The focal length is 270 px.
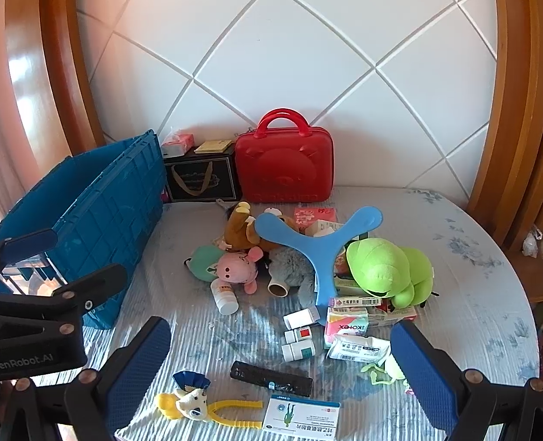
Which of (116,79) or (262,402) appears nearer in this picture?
(262,402)

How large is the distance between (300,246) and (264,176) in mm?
338

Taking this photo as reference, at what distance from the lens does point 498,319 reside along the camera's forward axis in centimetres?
43.1

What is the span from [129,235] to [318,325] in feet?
1.615

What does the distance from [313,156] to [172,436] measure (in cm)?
76.8

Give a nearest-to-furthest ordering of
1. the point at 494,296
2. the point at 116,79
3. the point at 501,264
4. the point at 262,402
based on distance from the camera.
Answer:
the point at 262,402, the point at 494,296, the point at 501,264, the point at 116,79

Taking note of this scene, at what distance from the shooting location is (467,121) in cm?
72.3

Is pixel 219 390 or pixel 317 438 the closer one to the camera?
pixel 317 438

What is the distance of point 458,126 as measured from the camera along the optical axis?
74.5cm

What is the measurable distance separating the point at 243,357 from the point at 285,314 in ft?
0.435

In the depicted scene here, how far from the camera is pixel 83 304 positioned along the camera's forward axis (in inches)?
4.13

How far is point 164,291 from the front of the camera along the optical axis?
0.624 meters

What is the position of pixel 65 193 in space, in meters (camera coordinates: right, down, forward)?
(-0.746, -0.115, 0.747)

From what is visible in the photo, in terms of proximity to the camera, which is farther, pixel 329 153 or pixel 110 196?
pixel 329 153

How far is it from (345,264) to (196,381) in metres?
0.372

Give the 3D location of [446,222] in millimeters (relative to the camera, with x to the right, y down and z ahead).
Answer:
(574, -5, 739)

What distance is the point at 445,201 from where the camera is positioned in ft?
2.741

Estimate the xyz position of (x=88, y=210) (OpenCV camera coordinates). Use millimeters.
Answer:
(-368, -28, 444)

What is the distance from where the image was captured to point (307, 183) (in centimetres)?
79.7

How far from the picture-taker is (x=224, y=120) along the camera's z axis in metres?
0.881

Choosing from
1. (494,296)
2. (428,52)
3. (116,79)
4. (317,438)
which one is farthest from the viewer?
(116,79)

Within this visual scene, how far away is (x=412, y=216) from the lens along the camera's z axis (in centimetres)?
77.9

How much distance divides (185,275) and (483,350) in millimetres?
754
